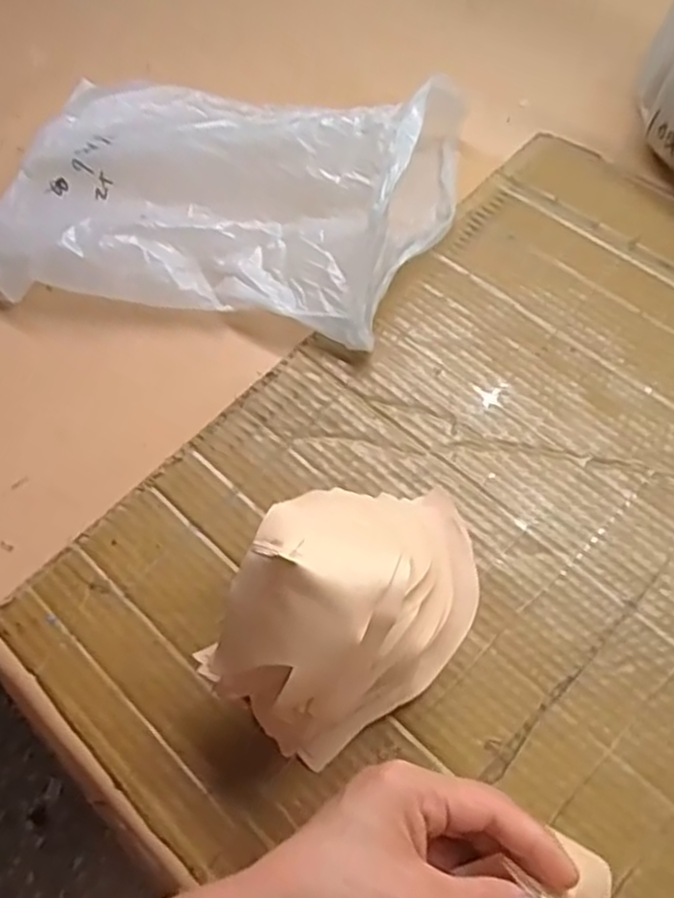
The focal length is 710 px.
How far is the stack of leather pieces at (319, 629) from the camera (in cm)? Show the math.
Endpoints: (452, 502), (252, 715)
Actual size ≈ 16.0 cm
Size in the image = √((452 − 252)² + (715 − 502)²) = 292 px
Distance from the camera = focal length × actual size / size in the image = 710 × 16.0 / 292 = 38.9 cm
